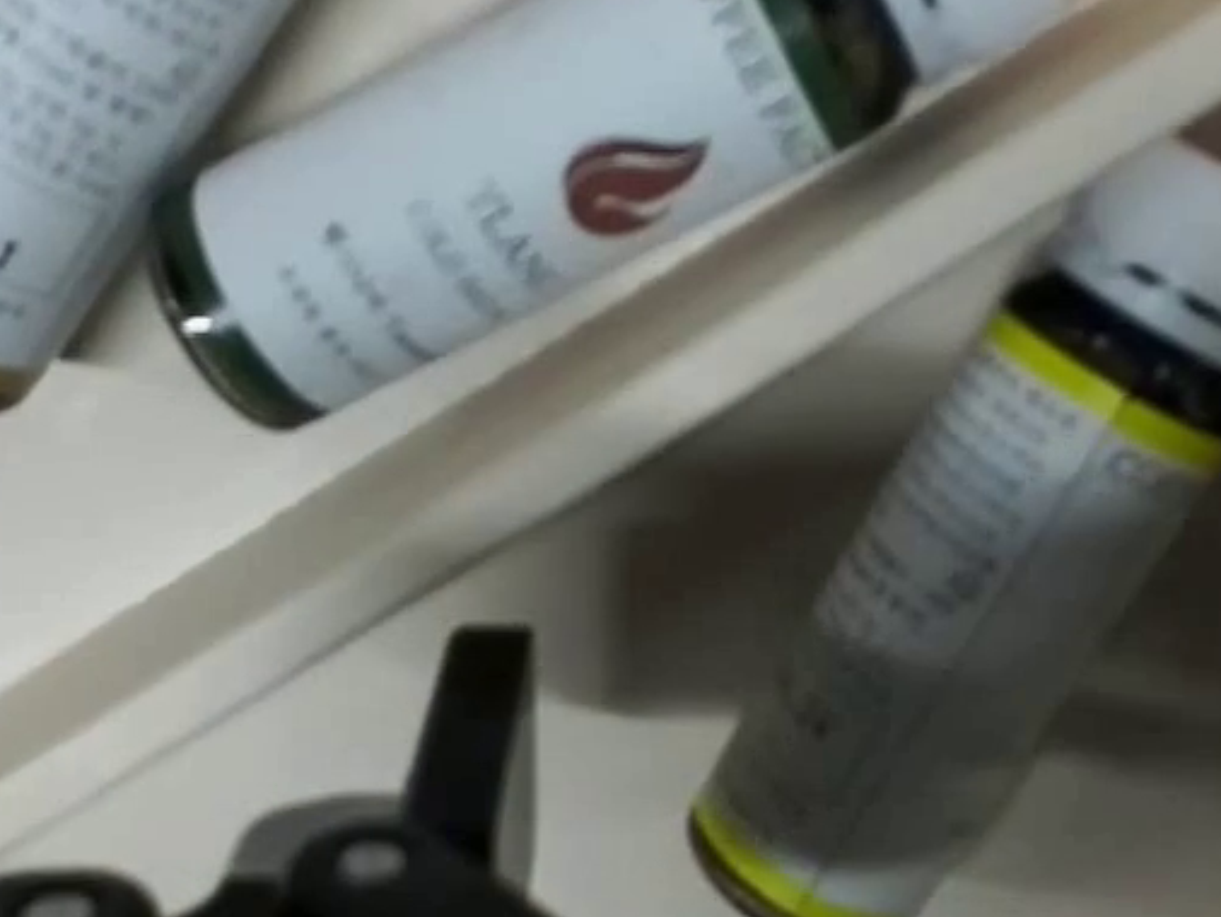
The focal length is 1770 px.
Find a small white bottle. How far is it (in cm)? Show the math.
Pixel: (1070, 452)
Edges: (891, 475), (1117, 619)
Apparent span = √((1117 - 891)² + (619 - 475)²) = 268 px
True span ≈ 2.3 cm
Depth = focal length · true span / apparent span = 1770 · 2.3 / 268 = 15.2 cm
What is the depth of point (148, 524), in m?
0.176
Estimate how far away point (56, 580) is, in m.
0.179
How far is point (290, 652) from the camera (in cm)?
16.3
